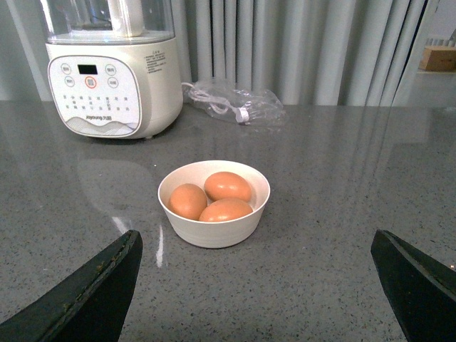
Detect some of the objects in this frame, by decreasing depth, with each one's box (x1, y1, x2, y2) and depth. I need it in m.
- clear plastic bag: [182, 78, 287, 126]; 0.631 m
- white power cord: [182, 83, 249, 123]; 0.628 m
- white electric appliance: [41, 0, 182, 138]; 0.424 m
- brown egg: [204, 172, 252, 202]; 0.324 m
- brown egg: [167, 183, 207, 220]; 0.292 m
- brown egg: [200, 198, 253, 222]; 0.275 m
- white bowl: [158, 160, 270, 248]; 0.268 m

